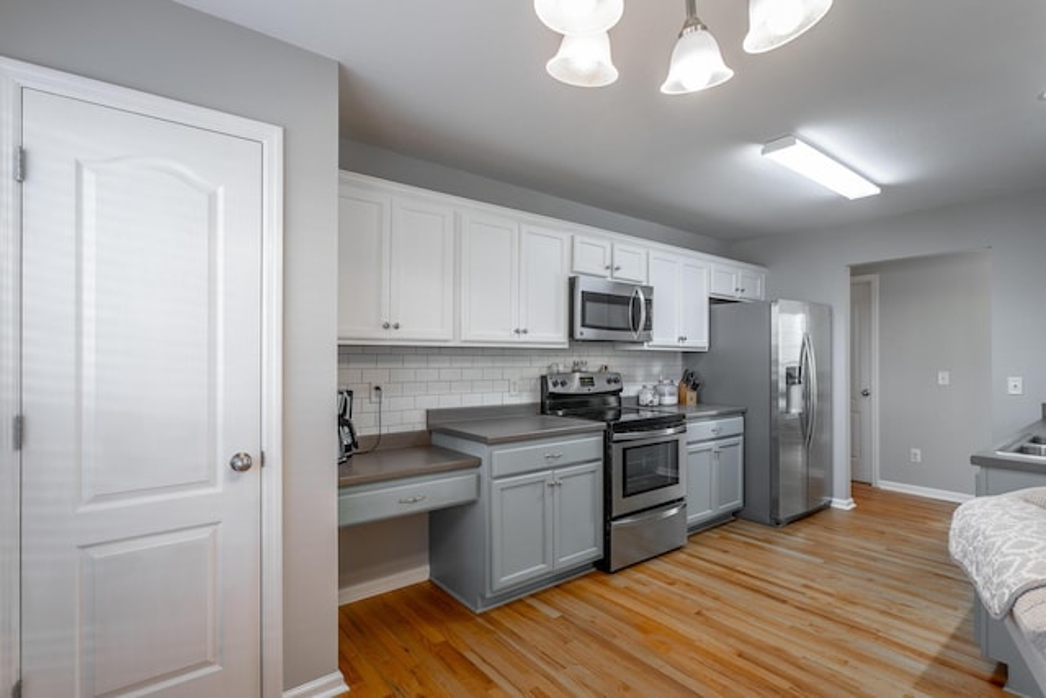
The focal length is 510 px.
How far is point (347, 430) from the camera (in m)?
2.465
